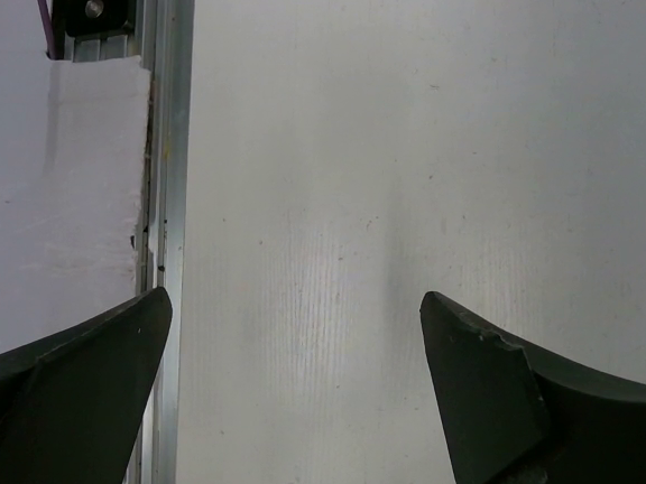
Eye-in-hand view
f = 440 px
**Which is closer: point (618, 220), point (471, 343)?**
Going with point (471, 343).

**Depth comparison between point (636, 39) and point (5, 92): which is farther?**
Point (5, 92), I'd say.

**Estimate the camera's range to point (11, 217). Roughly is fine.**
The depth is 16 inches.

**Of point (139, 180) and point (529, 148), which one is farther from the camera?**
Point (139, 180), it's more distant.

**how far point (139, 180) from point (11, 217)
Roughly is fine.**
roughly 6 inches

